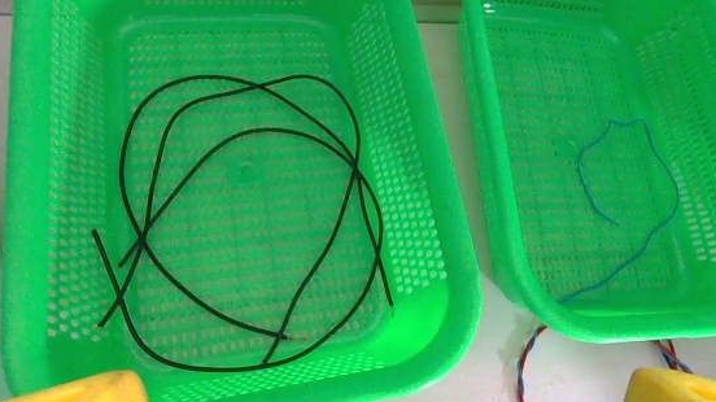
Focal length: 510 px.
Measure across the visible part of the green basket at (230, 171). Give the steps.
Real size ≈ 26.6 cm
Endpoints: (8, 171), (453, 171)
Size in pixels = 453 - 8 = 445 px
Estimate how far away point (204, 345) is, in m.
0.361
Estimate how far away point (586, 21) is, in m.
0.547
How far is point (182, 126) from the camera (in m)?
0.412
